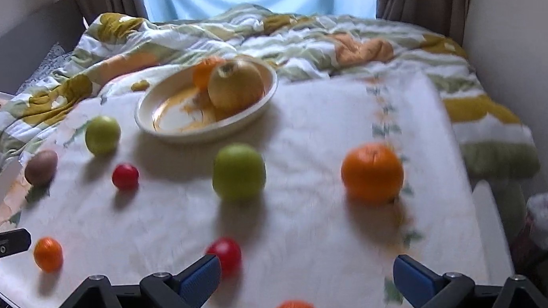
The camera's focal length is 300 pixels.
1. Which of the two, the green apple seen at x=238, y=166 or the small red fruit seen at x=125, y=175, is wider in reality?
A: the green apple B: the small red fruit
A
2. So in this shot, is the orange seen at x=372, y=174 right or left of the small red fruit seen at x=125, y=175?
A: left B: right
B
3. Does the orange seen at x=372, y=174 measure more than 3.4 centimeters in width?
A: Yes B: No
A
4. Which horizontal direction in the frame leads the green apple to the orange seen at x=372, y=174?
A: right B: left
A
